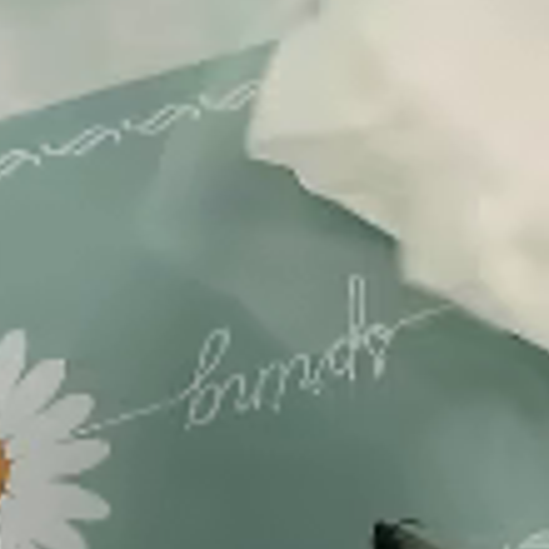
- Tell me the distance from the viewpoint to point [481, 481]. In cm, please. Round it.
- About 52 cm.
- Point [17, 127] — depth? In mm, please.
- 481 mm or so.
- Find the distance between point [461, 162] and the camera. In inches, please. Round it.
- About 21 in from the camera.
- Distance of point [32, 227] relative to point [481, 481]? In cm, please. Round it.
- Around 22 cm.
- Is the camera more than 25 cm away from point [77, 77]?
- Yep.
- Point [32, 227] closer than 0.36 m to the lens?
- Nope.
